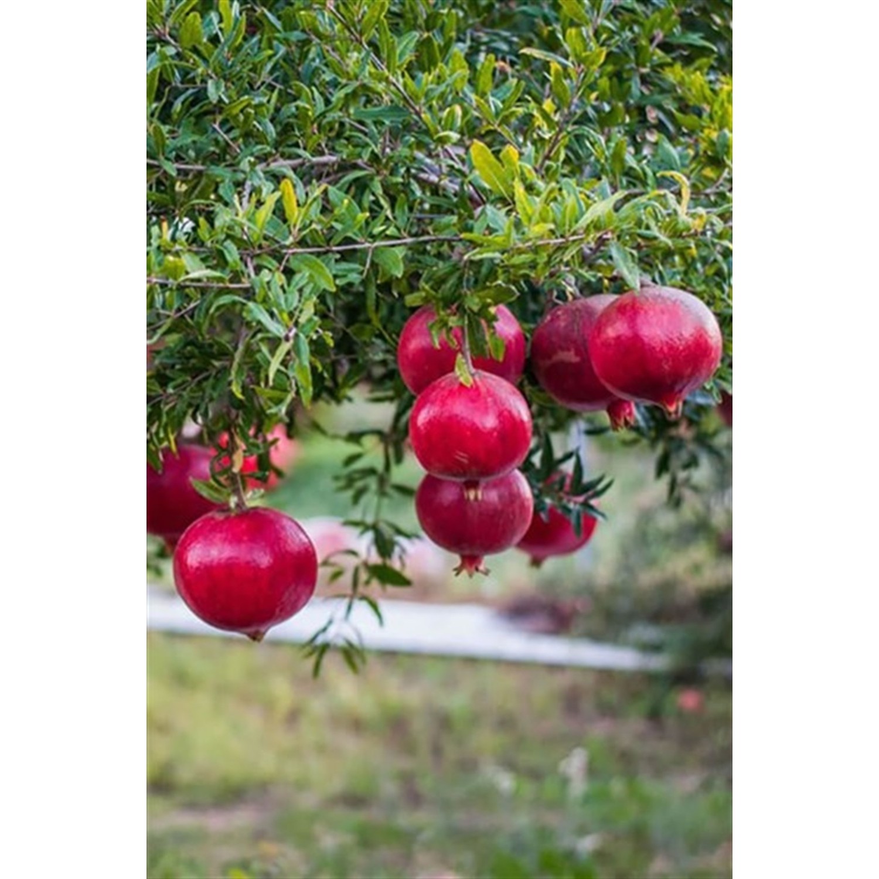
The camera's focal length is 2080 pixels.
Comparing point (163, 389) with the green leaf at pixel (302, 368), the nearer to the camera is the green leaf at pixel (302, 368).
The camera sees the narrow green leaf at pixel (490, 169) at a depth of 141 cm.
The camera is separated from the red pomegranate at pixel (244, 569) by 149 cm.
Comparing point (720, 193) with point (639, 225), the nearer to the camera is point (639, 225).
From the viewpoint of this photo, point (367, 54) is 149 cm away.
